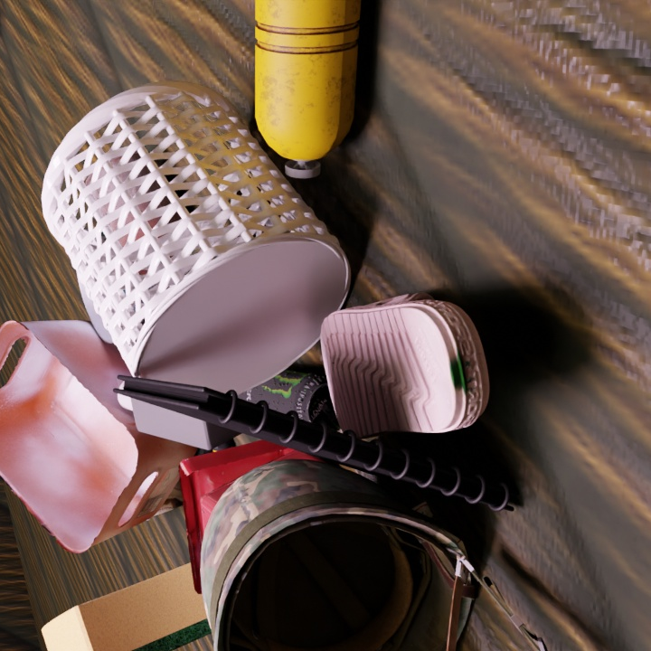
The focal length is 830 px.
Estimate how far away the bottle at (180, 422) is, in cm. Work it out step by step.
Endpoints: (118, 400), (236, 432)
Physical size ≈ 13.0 cm
Apparent size = √((236 - 118)² + (432 - 400)²) = 122 px
Distance from the camera = focal length × physical size / apparent size = 830 × 13.0 / 122 = 88.4 cm
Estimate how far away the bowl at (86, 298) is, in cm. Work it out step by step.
Endpoints: (140, 233), (110, 343)
Physical size ≈ 14.3 cm
Apparent size = √((140 - 110)² + (343 - 233)²) = 114 px
Distance from the camera = focal length × physical size / apparent size = 830 × 14.3 / 114 = 104.1 cm
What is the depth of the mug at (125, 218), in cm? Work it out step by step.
Endpoints: (110, 140), (110, 278)
Physical size ≈ 15.2 cm
Apparent size = 278 - 140 = 138 px
Distance from the camera = focal length × physical size / apparent size = 830 × 15.2 / 138 = 91.4 cm
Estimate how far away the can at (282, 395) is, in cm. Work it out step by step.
Endpoints: (239, 394), (337, 424)
Physical size ≈ 9.0 cm
Apparent size = √((337 - 239)² + (424 - 394)²) = 102 px
Distance from the camera = focal length × physical size / apparent size = 830 × 9.0 / 102 = 73.2 cm
